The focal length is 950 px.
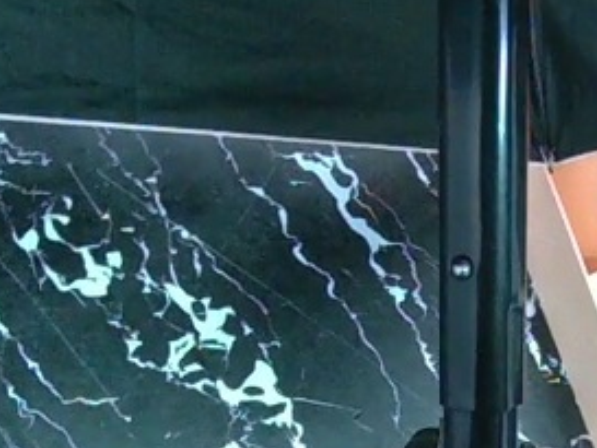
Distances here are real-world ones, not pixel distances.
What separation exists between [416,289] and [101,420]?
0.169 metres

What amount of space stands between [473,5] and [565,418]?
0.425 metres

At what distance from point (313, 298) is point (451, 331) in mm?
355

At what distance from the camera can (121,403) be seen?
1.339ft

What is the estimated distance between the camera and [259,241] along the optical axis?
1.515 ft

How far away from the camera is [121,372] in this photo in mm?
413

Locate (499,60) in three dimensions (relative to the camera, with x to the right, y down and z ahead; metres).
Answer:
(0.023, -0.018, 0.106)

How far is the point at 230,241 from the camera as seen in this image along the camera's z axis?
457 millimetres

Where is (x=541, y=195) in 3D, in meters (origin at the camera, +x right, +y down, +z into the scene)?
(0.131, -0.016, 0.501)

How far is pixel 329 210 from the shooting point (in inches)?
19.05

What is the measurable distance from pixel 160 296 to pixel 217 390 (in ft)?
0.157

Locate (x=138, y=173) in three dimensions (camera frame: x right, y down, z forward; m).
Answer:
(-0.068, -0.021, 0.453)

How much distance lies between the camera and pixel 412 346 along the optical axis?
1.548 ft

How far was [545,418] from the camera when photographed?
48.5 cm

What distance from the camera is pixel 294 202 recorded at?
0.477 meters

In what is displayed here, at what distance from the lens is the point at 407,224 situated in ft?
1.638
